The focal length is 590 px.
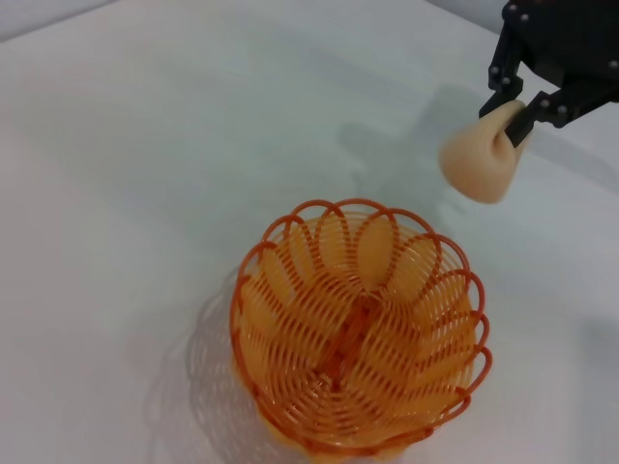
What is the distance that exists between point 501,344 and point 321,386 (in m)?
0.145

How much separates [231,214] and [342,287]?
0.319 feet

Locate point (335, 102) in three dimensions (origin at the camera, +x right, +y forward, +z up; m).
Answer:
(0.031, 0.569, 0.127)

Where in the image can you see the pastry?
[480, 159]

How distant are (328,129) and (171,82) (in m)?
0.142

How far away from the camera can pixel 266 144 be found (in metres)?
0.484

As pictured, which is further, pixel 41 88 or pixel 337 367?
pixel 41 88

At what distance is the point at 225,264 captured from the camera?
0.373 m

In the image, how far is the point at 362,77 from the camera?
0.625m

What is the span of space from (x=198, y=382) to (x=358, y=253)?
131 millimetres

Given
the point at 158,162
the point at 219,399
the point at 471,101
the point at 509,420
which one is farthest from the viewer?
the point at 471,101

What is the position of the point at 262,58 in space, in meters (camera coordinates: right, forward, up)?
(-0.040, 0.591, 0.176)

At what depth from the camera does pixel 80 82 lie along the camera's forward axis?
0.470 m

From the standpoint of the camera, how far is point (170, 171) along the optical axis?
1.387ft

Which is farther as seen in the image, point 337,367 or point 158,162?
point 158,162

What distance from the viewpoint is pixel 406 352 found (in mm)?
345

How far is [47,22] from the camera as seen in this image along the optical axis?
526mm

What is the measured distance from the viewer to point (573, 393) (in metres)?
0.379
